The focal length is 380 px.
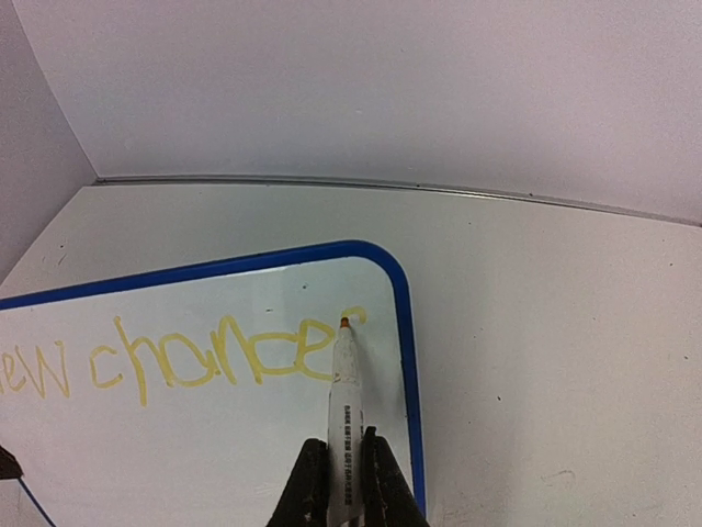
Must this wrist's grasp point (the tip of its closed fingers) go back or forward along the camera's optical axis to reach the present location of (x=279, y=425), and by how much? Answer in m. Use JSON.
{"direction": "forward", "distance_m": 0.057}

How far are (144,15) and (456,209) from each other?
0.503 metres

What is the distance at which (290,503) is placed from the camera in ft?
0.200

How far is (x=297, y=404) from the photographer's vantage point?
0.484 feet

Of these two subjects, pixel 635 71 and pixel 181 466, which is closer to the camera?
pixel 181 466

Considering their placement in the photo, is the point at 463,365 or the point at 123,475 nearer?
the point at 123,475

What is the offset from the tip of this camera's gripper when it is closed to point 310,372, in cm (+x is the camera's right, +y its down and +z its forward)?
(-1.5, -0.9, 5.0)

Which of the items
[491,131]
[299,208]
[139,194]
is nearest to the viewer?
[491,131]

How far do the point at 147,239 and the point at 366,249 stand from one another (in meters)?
0.461

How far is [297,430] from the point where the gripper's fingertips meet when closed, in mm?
64

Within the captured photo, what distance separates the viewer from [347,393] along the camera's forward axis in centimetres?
9.5

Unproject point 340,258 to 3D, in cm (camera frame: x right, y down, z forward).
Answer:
(-0.1, -0.2, 13.2)

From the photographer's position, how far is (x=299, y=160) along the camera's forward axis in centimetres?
53.4

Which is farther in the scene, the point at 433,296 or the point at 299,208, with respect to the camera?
the point at 299,208

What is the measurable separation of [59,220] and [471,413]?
0.766 metres

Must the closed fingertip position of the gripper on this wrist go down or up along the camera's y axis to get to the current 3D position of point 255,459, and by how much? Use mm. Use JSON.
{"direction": "down", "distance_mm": 39}

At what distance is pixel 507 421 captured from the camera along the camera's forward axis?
0.255 metres

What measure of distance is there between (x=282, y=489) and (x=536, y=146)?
0.430m

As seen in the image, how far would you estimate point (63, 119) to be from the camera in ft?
1.988

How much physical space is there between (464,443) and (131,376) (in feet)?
0.748

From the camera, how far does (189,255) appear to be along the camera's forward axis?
0.449 metres

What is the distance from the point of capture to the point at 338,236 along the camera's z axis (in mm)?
423

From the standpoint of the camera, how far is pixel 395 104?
16.63 inches

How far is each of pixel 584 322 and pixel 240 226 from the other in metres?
0.403

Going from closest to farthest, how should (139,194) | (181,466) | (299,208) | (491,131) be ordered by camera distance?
(181,466) → (491,131) → (299,208) → (139,194)

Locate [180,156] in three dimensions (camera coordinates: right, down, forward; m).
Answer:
(-0.283, -0.189, 0.598)

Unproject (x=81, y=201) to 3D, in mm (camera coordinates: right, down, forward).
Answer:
(-525, -128, 628)
